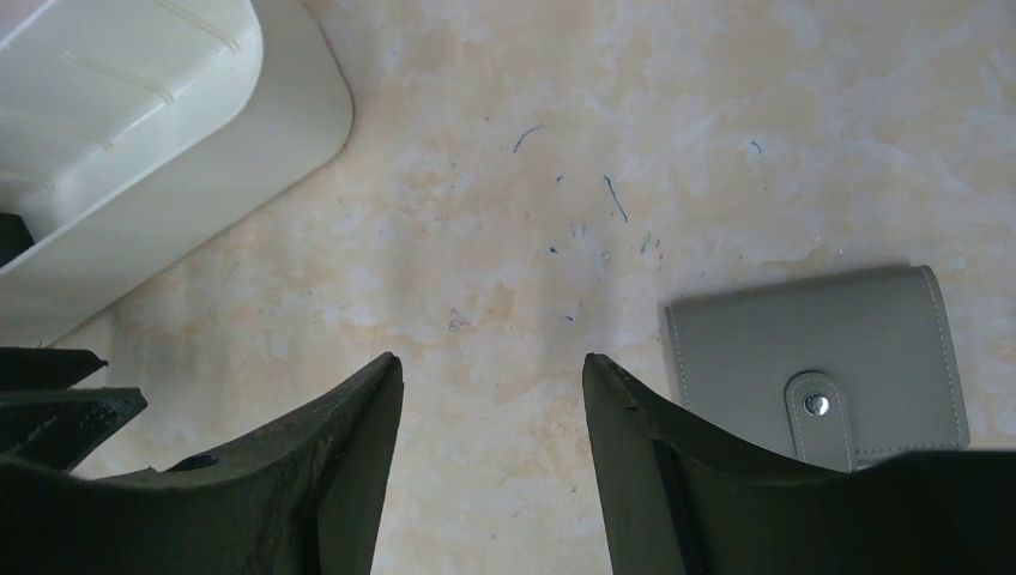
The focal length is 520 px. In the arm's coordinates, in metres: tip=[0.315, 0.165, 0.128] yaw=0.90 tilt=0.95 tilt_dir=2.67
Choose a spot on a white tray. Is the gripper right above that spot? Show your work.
White tray: at (177, 104)
Where the gripper would land: (560, 344)
Error right in the image ≈ -0.237 m
Error up in the image ≈ 0.145 m
Image right, in the arm's axes = (cos(yaw), sin(yaw)) = (cos(0.90), sin(0.90)) = (0.622, 0.783)
Image up, in the arm's axes = (-sin(yaw), cos(yaw)) = (-0.783, 0.622)
Move = error right × image right + error up × image up = -0.237 × (0.622, 0.783) + 0.145 × (-0.783, 0.622) = (-0.261, -0.095) m
Target = tip + move = (0.315, 0.165) + (-0.261, -0.095) = (0.054, 0.070) m
Length of the move = √((-0.261)² + (-0.095)²) = 0.278 m
Lined up (within 0.02 m)? 0.278 ≥ 0.02, so no
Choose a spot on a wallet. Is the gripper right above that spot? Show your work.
Wallet: at (816, 358)
Where the gripper would land: (560, 344)
Error right in the image ≈ 0.109 m
Error up in the image ≈ -0.003 m
Image right, in the arm's axes = (cos(yaw), sin(yaw)) = (cos(0.90), sin(0.90)) = (0.622, 0.783)
Image up, in the arm's axes = (-sin(yaw), cos(yaw)) = (-0.783, 0.622)
Move = error right × image right + error up × image up = 0.109 × (0.622, 0.783) + (-0.003) × (-0.783, 0.622) = (0.070, 0.083) m
Target = tip + move = (0.315, 0.165) + (0.070, 0.083) = (0.385, 0.248) m
Length of the move = √(0.070² + 0.083²) = 0.109 m
Lined up (within 0.02 m)? 0.109 ≥ 0.02, so no
